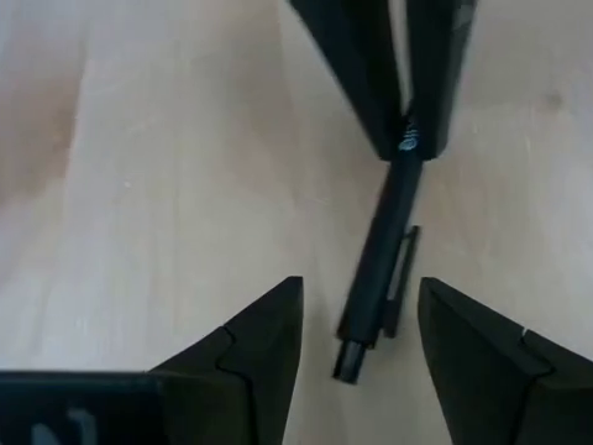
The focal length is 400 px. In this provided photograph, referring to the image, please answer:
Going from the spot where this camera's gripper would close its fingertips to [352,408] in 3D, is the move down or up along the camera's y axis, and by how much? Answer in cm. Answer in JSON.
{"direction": "down", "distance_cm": 2.9}

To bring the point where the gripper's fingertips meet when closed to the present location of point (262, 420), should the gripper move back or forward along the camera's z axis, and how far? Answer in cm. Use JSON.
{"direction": "back", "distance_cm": 4.4}

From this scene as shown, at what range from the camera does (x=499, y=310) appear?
0.349 feet

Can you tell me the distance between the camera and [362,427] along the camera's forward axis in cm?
10.2

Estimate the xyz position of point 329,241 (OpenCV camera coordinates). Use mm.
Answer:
(11, 6, 127)

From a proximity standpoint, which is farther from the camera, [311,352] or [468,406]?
[311,352]

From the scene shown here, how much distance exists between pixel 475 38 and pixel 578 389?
0.142m

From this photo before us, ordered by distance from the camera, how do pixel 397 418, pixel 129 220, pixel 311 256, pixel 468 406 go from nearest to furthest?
pixel 468 406, pixel 397 418, pixel 311 256, pixel 129 220

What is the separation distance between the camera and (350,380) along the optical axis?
8.9 cm

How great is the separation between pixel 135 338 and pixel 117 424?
0.318 feet

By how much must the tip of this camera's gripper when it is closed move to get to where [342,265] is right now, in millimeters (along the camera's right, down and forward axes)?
(-4, -7, 14)

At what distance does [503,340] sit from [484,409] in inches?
0.53

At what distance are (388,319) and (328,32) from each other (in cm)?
7.5

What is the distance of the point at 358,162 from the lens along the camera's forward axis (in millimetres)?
137

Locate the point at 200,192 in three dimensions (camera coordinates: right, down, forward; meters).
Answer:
(-0.034, -0.011, 0.146)

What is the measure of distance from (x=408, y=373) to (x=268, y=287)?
0.048m

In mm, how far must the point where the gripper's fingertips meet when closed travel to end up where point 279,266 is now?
30

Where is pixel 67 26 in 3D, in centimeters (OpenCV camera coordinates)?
(-11.5, -9.8, 20.9)

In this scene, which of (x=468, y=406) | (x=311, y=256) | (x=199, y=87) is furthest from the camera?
(x=199, y=87)

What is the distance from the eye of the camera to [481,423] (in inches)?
2.76

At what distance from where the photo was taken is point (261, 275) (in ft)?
0.416

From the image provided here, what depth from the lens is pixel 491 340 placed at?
6.7 centimetres

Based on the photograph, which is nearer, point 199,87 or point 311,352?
point 311,352

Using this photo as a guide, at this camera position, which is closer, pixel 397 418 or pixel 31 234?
pixel 397 418

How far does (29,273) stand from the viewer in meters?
0.147

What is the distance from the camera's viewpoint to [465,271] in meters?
0.113

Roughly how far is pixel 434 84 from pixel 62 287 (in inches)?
5.28
